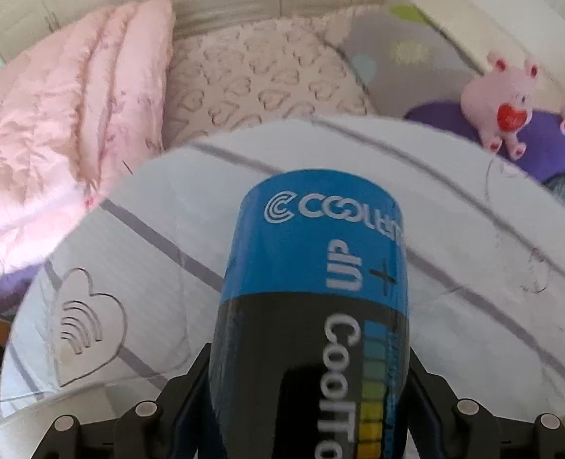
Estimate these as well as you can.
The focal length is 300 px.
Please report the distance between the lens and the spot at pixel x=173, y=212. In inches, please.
around 6.6 inches
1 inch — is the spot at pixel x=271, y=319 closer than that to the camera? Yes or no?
no
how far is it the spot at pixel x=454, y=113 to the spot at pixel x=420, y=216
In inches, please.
around 13.6 inches
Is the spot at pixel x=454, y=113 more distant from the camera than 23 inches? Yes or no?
no
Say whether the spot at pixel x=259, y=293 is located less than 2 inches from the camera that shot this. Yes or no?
no
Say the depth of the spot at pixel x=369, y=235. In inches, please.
around 3.4 inches
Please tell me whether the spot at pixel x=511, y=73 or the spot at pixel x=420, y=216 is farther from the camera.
the spot at pixel x=511, y=73
